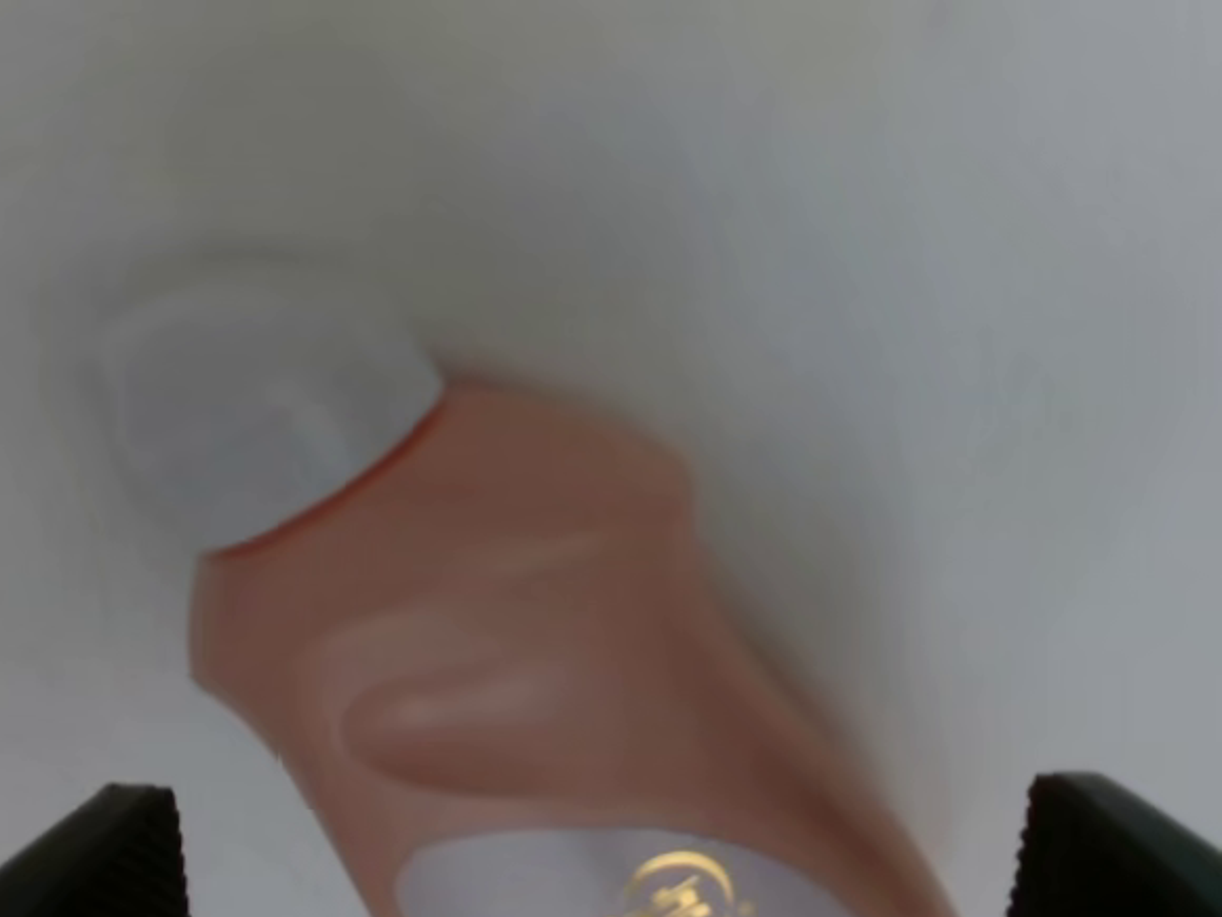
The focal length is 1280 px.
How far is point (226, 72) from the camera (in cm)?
12.4
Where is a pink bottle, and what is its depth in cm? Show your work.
Position in the image: (569, 698)
Edge pixels: (314, 810), (702, 573)
Size in the image = sqrt((702 - 314)^2 + (810 - 573)^2) = 455 px
Physical size: about 4.6 cm
Depth = focal length * physical size / size in the image = 1280 * 4.6 / 455 = 12.9 cm
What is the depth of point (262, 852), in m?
0.158
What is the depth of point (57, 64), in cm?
12.4
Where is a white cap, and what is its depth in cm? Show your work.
Position in the image: (264, 407)
Edge pixels: (206, 281), (326, 501)
Size in the image = sqrt((326 - 206)^2 + (501 - 281)^2) = 251 px
Physical size: about 2.4 cm
Depth = focal length * physical size / size in the image = 1280 * 2.4 / 251 = 12.2 cm
